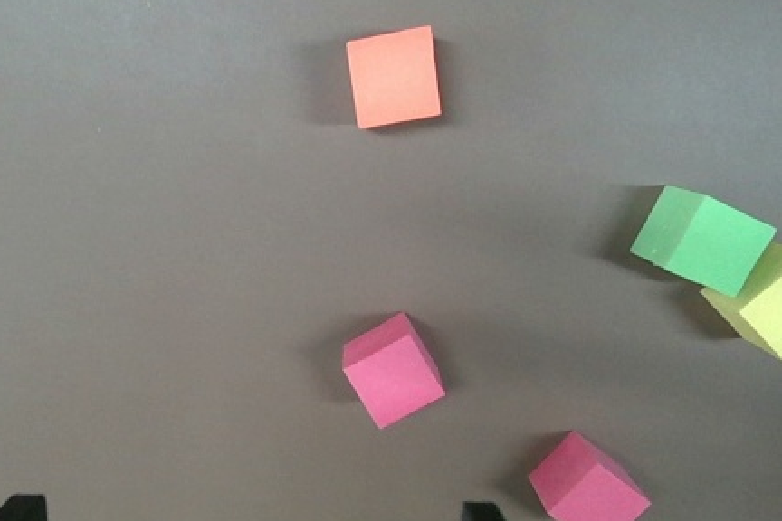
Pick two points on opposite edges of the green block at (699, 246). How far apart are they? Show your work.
Actual size ≈ 5.9 cm
Edges: (684, 277), (722, 202)
Size in pixels = √((722 − 684)² + (277 − 202)²) = 84 px
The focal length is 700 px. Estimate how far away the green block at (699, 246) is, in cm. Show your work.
Depth = focal length × actual size ÷ size in pixels = 700 × 5.9 ÷ 84 = 49.2 cm
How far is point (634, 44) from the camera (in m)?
0.537
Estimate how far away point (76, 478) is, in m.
0.659
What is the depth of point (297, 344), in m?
0.613
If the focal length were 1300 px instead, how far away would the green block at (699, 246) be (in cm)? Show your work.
Depth = focal length × actual size ÷ size in pixels = 1300 × 5.9 ÷ 84 = 91.3 cm
